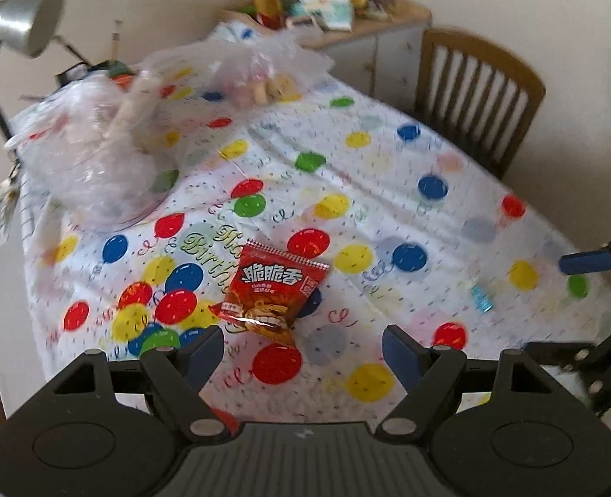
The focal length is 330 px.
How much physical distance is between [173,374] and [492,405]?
8.2 cm

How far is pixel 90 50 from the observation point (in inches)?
22.40

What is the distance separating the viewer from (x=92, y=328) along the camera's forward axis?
0.335 m

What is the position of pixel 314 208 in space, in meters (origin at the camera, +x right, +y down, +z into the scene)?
(0.012, -0.051, 0.419)

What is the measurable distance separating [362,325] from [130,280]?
286 millimetres

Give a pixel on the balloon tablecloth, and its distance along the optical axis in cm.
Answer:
[394,189], 43.0 cm

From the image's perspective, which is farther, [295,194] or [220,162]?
[220,162]

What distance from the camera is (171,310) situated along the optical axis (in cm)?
34.7

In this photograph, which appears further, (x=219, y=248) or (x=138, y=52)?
(x=138, y=52)

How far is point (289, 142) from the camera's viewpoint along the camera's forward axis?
494 mm

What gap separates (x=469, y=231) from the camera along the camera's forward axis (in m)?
0.386

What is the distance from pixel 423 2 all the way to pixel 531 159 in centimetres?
63.2

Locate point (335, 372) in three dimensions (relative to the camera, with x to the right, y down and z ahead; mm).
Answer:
(29, 121, 303)

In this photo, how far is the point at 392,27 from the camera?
77.7 centimetres

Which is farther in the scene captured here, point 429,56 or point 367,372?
point 429,56

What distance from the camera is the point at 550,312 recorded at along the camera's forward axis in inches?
12.44

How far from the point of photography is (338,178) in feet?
1.445

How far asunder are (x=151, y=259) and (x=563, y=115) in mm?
1071
